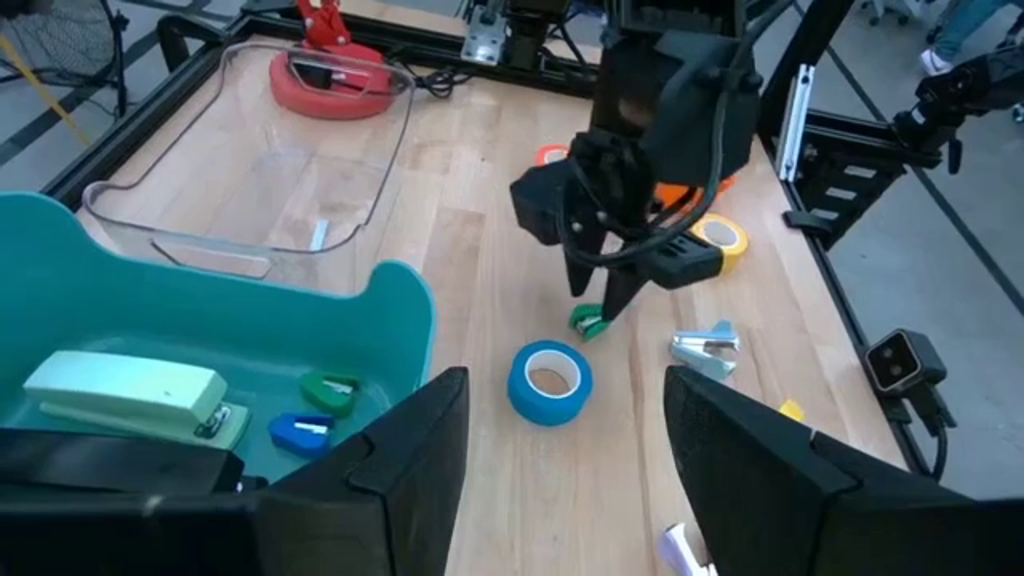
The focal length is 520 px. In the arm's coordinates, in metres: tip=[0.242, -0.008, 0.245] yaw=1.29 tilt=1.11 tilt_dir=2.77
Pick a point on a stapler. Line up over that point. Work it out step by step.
Stapler: at (695, 344)
Going straight down, the gripper lands: below the image
Error right in the image ≈ 0.185 m
Error up in the image ≈ 0.207 m
Image right, in the arm's axes = (cos(yaw), sin(yaw)) = (cos(1.29), sin(1.29)) = (0.277, 0.961)
Image up, in the arm's axes = (-sin(yaw), cos(yaw)) = (-0.961, 0.277)
Move = error right · image right + error up · image up = 0.185 · (0.277, 0.961) + 0.207 · (-0.961, 0.277) = (-0.148, 0.235) m
New position = tip + move = (0.242, -0.008) + (-0.148, 0.235) = (0.094, 0.227) m
Distance to move = √((-0.148)² + 0.235²) = 0.278 m
Lined up before the move (within 0.02 m)? 0.278 ≥ 0.02, so no
